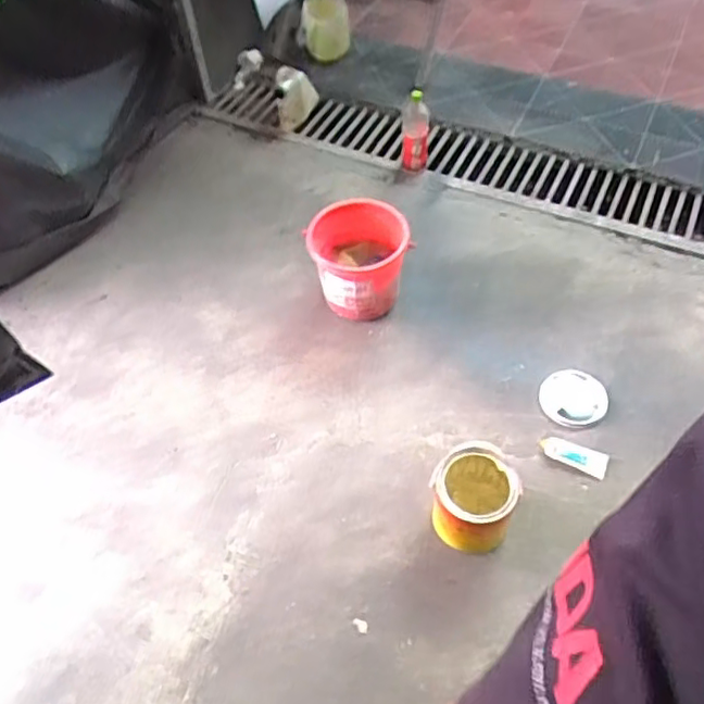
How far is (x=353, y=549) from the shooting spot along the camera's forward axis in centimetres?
141.6

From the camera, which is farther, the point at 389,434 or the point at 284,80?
the point at 284,80

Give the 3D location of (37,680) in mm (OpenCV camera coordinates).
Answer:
(-594, 621, 1287)

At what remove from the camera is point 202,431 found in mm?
1588

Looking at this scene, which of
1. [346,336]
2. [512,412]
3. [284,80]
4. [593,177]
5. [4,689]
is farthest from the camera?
[593,177]

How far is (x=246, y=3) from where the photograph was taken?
2118 mm

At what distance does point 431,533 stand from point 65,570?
0.765m

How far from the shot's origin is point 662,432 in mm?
1574

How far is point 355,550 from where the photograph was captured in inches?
55.67

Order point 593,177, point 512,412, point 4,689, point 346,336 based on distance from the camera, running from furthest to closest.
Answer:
1. point 593,177
2. point 346,336
3. point 512,412
4. point 4,689

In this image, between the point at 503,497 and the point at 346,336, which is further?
the point at 346,336

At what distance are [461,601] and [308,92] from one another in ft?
5.125

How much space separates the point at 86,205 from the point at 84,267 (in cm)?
36.0

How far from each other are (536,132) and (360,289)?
1.354 m

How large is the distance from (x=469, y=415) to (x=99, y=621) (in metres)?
0.906

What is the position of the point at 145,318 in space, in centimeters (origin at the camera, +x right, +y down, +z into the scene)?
(-53.2, -8.5, 175.1)

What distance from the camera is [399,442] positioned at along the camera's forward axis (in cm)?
156.5

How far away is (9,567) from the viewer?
143.5 cm

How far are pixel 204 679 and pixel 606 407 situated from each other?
1.073 meters

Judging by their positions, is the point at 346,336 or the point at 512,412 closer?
the point at 512,412

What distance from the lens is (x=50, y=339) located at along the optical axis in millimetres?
1705

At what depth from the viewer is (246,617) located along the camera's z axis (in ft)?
4.379

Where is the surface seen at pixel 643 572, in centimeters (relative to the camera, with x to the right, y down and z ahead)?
(9.5, 7.1, 22.1)
